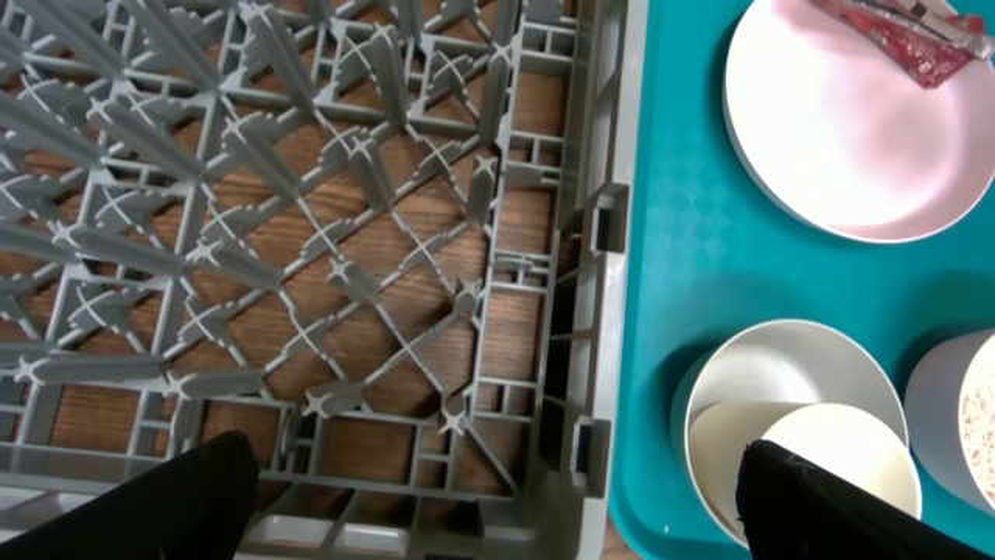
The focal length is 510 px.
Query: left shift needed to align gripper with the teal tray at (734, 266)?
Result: no
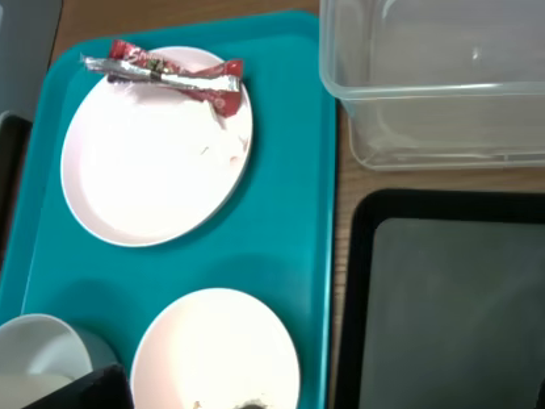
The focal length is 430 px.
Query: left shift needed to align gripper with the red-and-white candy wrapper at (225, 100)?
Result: yes
